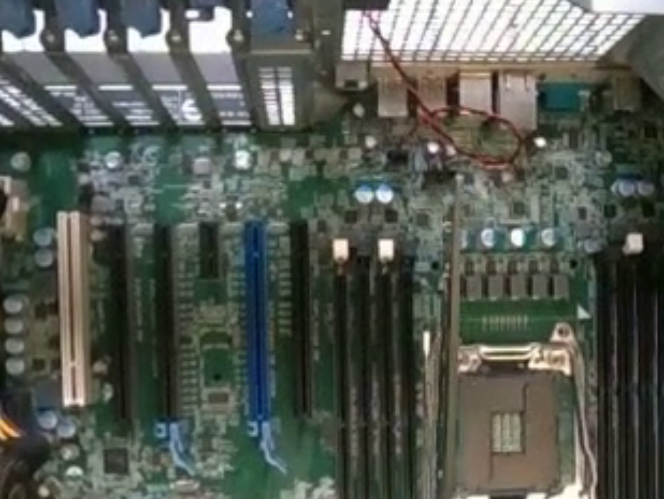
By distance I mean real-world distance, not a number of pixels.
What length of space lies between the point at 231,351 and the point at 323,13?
0.562 ft

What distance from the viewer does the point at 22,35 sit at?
0.941ft

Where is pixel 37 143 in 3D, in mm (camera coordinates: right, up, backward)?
(-133, 47, -397)

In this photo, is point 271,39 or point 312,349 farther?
point 312,349

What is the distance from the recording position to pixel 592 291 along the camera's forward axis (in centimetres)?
39.9

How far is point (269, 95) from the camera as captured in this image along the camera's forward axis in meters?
0.341

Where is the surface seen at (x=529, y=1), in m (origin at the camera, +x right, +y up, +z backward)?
(0.063, 0.077, -0.275)

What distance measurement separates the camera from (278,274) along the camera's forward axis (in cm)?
39.4

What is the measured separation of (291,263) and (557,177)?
0.434ft

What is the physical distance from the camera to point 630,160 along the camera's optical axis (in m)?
0.407

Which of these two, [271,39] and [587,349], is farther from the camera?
[587,349]

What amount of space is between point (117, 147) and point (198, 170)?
1.52 inches

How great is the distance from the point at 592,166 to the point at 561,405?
115mm

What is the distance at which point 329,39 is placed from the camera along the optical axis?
1.112ft

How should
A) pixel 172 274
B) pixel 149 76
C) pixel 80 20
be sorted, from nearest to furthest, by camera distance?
1. pixel 80 20
2. pixel 149 76
3. pixel 172 274

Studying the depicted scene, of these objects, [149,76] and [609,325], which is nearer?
[149,76]

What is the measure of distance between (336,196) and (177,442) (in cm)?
13.3

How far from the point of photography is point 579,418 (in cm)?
39.1

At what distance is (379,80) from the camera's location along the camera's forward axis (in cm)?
38.6

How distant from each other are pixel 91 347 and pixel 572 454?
0.755 ft

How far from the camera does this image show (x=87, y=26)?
0.928ft

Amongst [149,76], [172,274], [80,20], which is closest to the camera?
[80,20]

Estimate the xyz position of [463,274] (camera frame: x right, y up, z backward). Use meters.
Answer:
(0.061, -0.012, -0.393)
